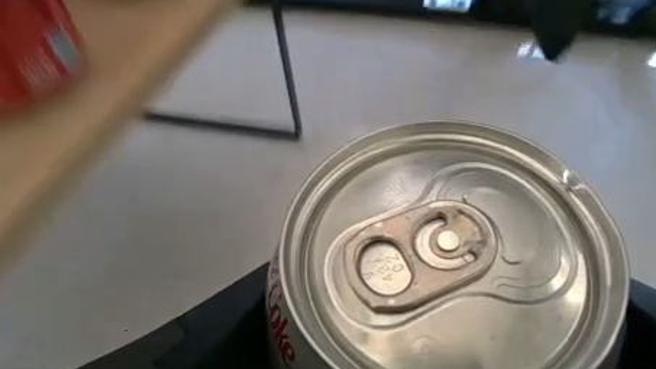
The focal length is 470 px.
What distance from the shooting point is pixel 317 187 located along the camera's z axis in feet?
0.266

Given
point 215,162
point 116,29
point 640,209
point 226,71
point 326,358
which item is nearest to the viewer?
point 326,358

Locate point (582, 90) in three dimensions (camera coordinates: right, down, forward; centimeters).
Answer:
(22.7, -8.4, 40.3)

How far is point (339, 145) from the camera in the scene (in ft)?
1.241

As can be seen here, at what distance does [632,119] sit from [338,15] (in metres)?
0.320

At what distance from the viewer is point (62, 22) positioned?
18.7cm

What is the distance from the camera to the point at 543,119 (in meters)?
0.380

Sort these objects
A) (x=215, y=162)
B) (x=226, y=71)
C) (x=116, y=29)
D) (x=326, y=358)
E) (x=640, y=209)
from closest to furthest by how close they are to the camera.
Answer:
(x=326, y=358) < (x=116, y=29) < (x=640, y=209) < (x=215, y=162) < (x=226, y=71)

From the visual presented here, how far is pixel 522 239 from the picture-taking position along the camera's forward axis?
0.235 ft

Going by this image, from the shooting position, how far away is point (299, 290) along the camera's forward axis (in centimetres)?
7.0

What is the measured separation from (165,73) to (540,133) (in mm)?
289

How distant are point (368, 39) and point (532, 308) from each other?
0.457 metres

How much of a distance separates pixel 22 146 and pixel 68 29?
5.0 cm

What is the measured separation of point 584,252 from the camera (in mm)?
71

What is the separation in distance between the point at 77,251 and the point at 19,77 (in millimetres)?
183

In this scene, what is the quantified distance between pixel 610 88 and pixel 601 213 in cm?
39.9

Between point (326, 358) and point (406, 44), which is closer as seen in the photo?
point (326, 358)

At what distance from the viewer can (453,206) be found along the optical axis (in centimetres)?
7.6

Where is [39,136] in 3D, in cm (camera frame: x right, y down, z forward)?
(-10.3, -1.7, 17.6)

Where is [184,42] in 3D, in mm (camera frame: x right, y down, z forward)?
(-65, -65, 223)

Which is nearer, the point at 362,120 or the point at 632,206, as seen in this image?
the point at 632,206

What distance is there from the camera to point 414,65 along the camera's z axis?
449mm

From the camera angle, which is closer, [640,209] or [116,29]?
[116,29]
